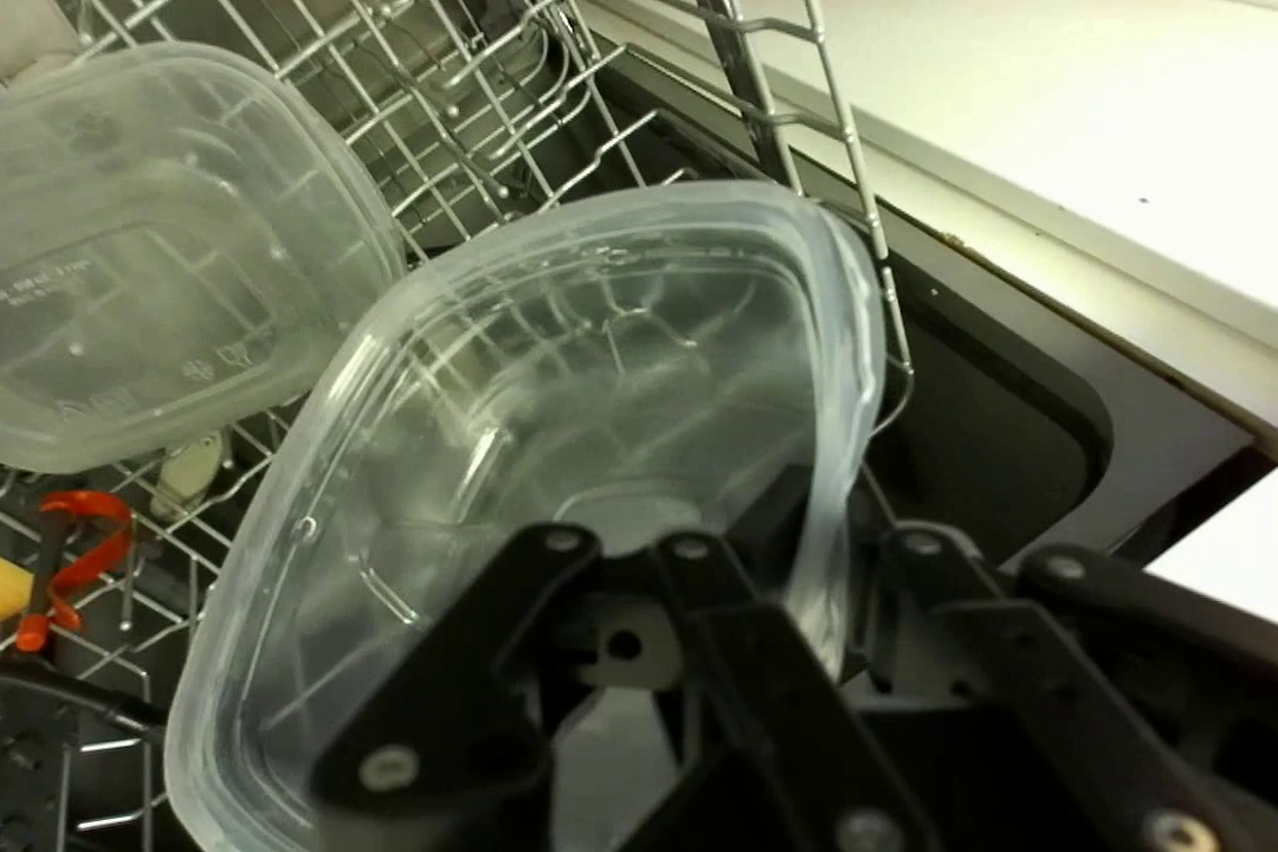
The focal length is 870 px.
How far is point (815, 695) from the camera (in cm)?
8.9
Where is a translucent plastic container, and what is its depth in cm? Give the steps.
Position in the image: (148, 250)
Endpoints: (51, 77), (194, 435)
Span in the image = √((194 - 51)² + (435 - 77)²) = 386 px
True span ≈ 15.2 cm
Distance from the camera = focal length × true span / span in the image = 870 × 15.2 / 386 = 34.3 cm
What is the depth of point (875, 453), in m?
0.427
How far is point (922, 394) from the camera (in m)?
0.429
